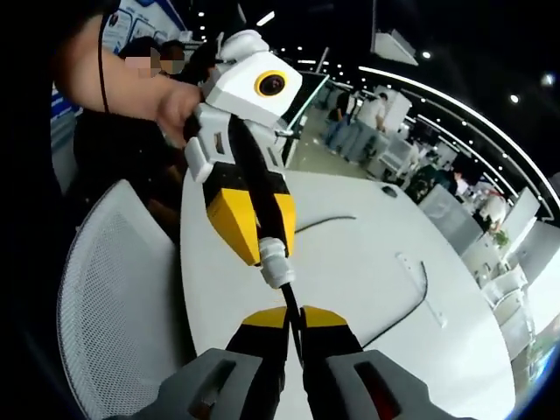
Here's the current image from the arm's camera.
[request] Between the spot at (325,120) and the spot at (227,70), which is further from where the shot was taken? Answer in a sentence.
[reply] The spot at (325,120) is deeper.
[request] What's the camera depth reading for the spot at (342,142)? Tell me briefly.
[reply] Close to 3641mm.
[request] Please tell me the depth of the spot at (219,271) as seen from the camera. Answer in a sentence.
[reply] The depth is 314mm.
[request] Which is closer to where the photo was taken from, the spot at (402,346) or the spot at (194,157)? Answer in a sentence.
[reply] The spot at (194,157) sits closer.
[request] Depth of the spot at (190,267) from the viewer? Tell me briefly.
[reply] Maybe 299mm.
[request] Judging from the image, how far is the spot at (194,157) from the spot at (325,120)? Tell me briefly.
[reply] Approximately 5546mm.
[request] Estimate the true distance between the spot at (402,346) and the spot at (227,70). Tell me briefly.
[reply] About 531mm.
